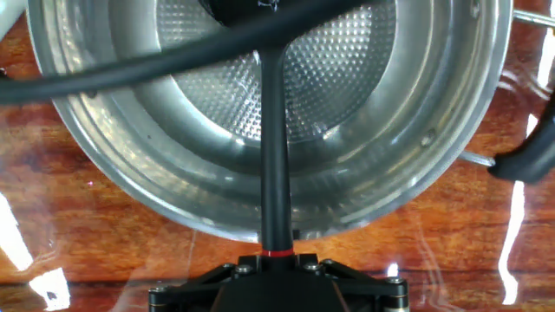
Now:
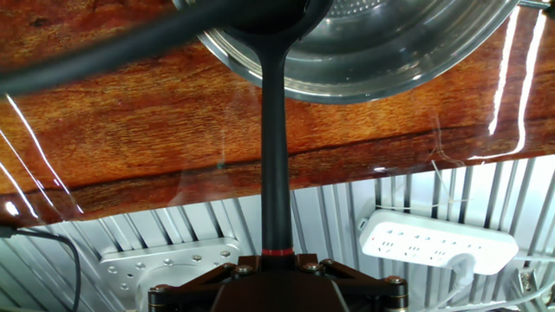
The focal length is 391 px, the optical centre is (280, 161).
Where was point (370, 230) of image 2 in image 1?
out of view
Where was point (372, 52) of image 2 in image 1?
[305, 183]
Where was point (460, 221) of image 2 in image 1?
out of view
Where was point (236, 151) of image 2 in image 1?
[165, 267]
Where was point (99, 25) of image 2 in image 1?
[24, 122]
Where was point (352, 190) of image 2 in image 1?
out of view
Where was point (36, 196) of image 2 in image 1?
out of view
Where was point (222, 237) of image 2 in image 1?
out of view
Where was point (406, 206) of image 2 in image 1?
out of view
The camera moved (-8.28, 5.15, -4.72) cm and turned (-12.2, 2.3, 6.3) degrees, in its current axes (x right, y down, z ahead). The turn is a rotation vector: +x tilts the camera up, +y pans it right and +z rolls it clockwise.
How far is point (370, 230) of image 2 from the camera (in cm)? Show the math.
Same point in image 1: out of view, so can't triangulate
Estimated depth: about 57.3 cm
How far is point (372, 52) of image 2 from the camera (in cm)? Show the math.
Same point in image 1: (305, 183)
Lens distortion: small
Corrected for the turn = (305, 183) rotated by (12.2, -2.3, -6.3) degrees = (287, 97)
Disparity in x = 287 - 372 = -85 px
Pixels from centre = 287 - 280 = 7 px
Depth = (focal length * move right - pixels from centre * move ahead) / disparity = (391 * (-8.28) - 7 * (-4.72)) / (-85) = (-3237.48 - (-33.04)) / (-85) = -3204.44 / (-85) = 37.7 cm
